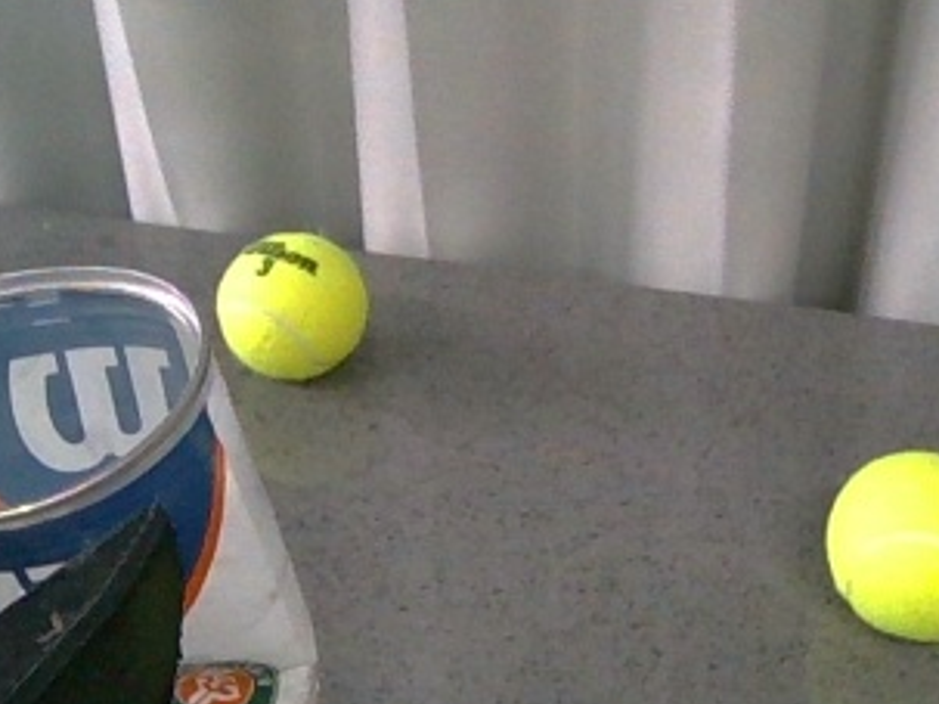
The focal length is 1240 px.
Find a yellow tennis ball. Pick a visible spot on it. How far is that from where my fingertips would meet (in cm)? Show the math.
Where the fingertips would meet: pixel (671, 550), depth ≈ 10.0 cm
Yellow tennis ball: pixel (921, 528), depth ≈ 43.0 cm
Ahead = object depth − fingertip depth = 43.0 − 10.0 = 33.0 cm
Right of the fingertips ≈ 11.3 cm
Down from the fingertips ≈ 6.7 cm
Distance = √(ahead² + right² + down²) = √(33.0² + 11.3² + 6.7²) = 35.5 cm
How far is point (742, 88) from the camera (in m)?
0.59
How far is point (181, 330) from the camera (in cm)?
22.6
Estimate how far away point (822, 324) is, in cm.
64.9
